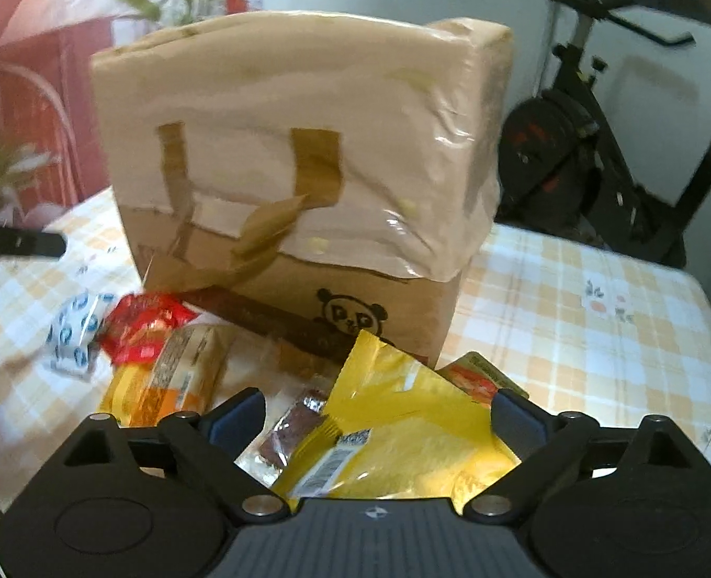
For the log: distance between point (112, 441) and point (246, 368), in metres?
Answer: 0.20 m
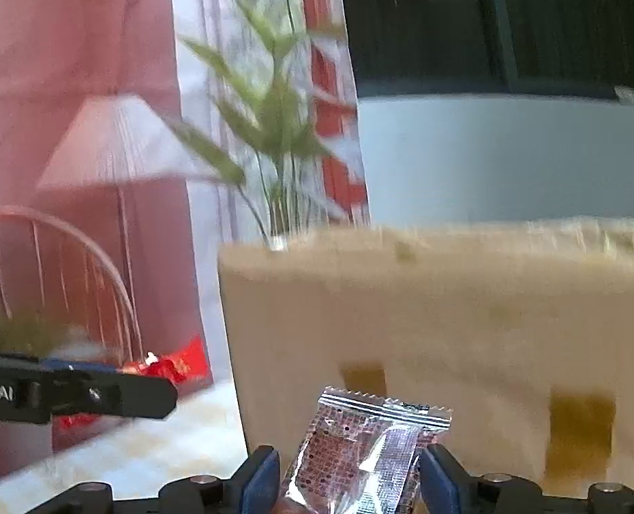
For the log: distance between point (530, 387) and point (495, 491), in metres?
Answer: 0.12 m
